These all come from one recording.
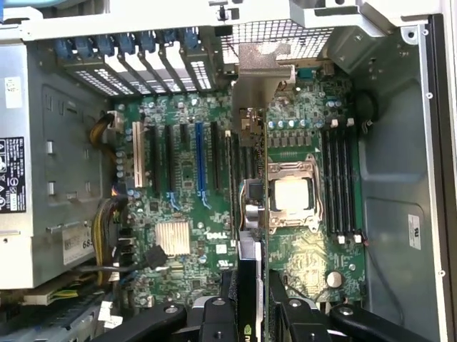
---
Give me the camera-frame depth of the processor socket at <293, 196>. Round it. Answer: Around 14 inches.
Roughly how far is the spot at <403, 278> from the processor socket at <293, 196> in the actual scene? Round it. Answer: Around 6 inches.
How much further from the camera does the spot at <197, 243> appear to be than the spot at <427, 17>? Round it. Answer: Around 6 inches.
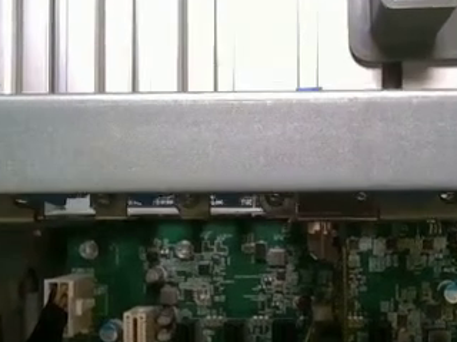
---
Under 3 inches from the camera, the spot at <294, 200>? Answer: No.
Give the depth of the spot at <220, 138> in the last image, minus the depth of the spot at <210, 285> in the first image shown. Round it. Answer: -11 inches.
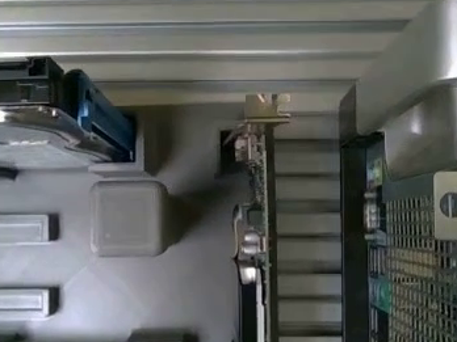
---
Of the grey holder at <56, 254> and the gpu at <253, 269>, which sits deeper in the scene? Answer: The grey holder.
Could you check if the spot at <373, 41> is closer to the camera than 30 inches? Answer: Yes.
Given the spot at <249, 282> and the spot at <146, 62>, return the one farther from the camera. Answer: The spot at <146, 62>.
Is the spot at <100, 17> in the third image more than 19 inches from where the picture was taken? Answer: No.
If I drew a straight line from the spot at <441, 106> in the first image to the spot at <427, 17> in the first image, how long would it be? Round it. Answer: Around 3 inches.
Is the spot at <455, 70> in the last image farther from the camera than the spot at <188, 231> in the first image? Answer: No.
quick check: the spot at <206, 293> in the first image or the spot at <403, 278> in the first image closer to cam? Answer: The spot at <403, 278> in the first image.
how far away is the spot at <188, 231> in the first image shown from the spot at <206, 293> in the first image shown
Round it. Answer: Around 3 inches.
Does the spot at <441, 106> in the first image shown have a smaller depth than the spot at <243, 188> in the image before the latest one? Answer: No.
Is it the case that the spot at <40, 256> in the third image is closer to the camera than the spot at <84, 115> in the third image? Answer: No.
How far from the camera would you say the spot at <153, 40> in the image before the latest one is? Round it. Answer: Around 11 inches.
